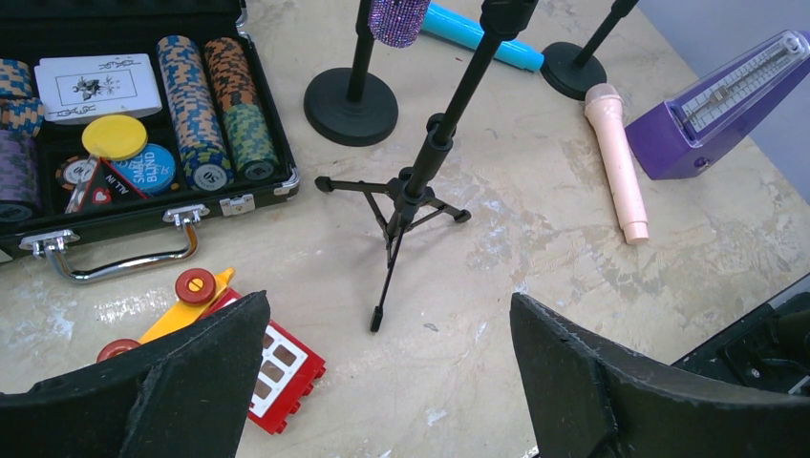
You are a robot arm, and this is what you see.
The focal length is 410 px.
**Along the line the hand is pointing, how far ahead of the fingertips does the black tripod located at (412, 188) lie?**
162 mm.

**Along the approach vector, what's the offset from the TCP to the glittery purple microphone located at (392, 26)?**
216 mm.

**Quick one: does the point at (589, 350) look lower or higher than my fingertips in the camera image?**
Lower.

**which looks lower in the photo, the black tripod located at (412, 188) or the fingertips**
The fingertips.

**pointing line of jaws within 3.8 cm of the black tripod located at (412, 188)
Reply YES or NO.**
NO.

